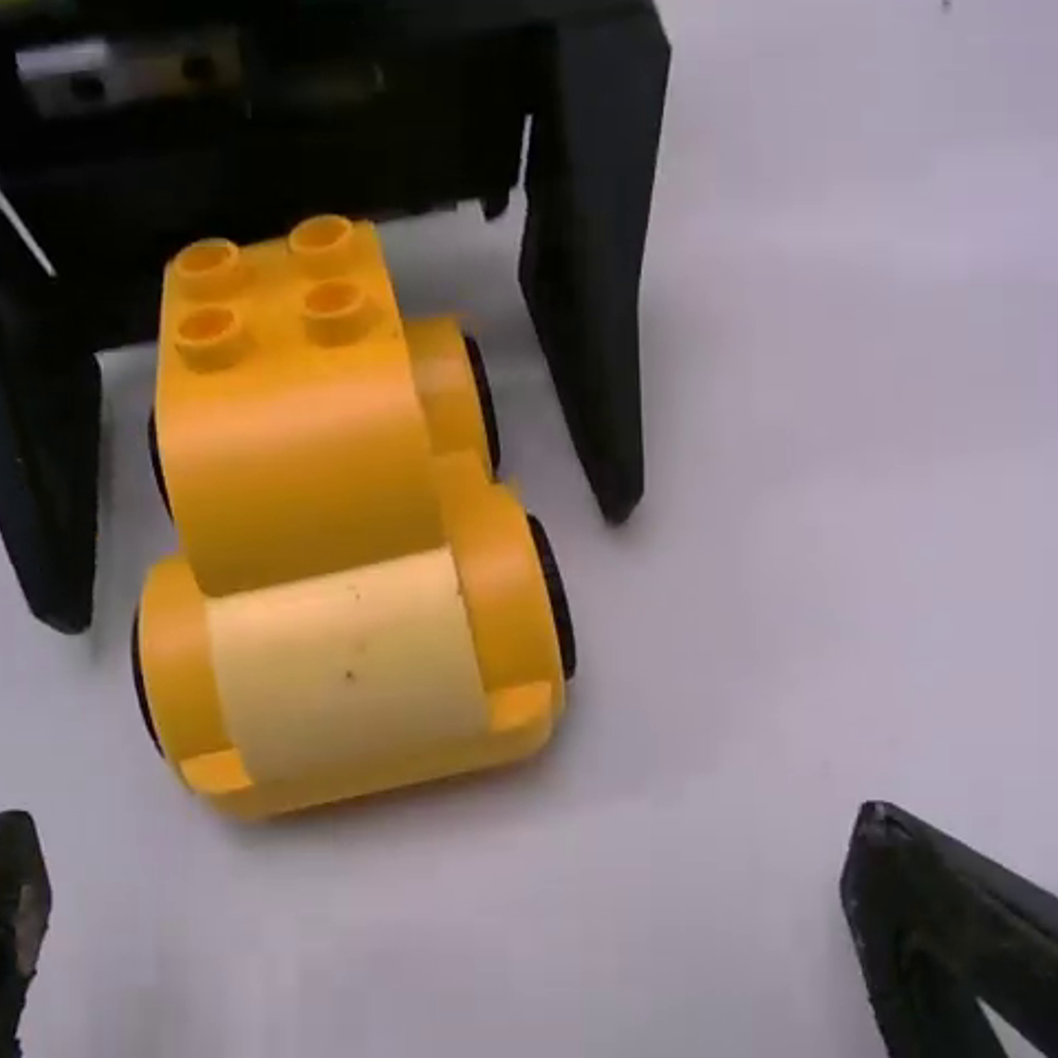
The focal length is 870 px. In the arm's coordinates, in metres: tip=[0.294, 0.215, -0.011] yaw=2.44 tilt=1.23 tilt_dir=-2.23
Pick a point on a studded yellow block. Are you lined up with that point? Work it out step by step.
Studded yellow block: at (347, 638)
Going straight down, the gripper lands at: (472, 950)
Offset right in the image ≈ -0.011 m
Offset up in the image ≈ 0.026 m
Image right, in the arm's axes = (cos(yaw), sin(yaw)) = (cos(2.44), sin(2.44)) = (-0.764, 0.645)
Image up, in the arm's axes = (-sin(yaw), cos(yaw)) = (-0.645, -0.764)
Move = offset right · image right + offset up · image up = -0.011 · (-0.764, 0.645) + 0.026 · (-0.645, -0.764) = (-0.008, -0.027) m
Target = tip + move = (0.294, 0.215) + (-0.008, -0.027) = (0.286, 0.188) m
Length of the move = √((-0.008)² + (-0.027)²) = 0.028 m
Lined up (within 0.02 m)? 0.028 ≥ 0.02, so no
